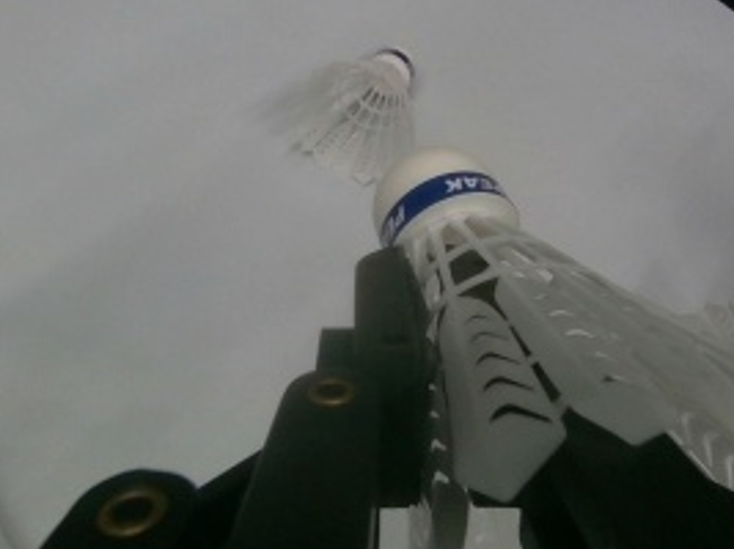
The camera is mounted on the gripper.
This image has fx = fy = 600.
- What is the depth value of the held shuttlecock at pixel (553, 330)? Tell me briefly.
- 3.2 inches, roughly.
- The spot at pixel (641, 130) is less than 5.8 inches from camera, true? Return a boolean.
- False
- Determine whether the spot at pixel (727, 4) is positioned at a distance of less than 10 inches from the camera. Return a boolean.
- False
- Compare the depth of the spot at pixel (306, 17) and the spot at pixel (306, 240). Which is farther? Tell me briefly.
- Probably the spot at pixel (306, 17).
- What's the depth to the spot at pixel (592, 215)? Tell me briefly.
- Roughly 12.8 inches.
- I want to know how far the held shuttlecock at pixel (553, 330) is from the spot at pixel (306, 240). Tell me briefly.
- Roughly 8.6 inches.
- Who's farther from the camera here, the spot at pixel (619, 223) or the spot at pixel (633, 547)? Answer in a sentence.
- That's the spot at pixel (619, 223).
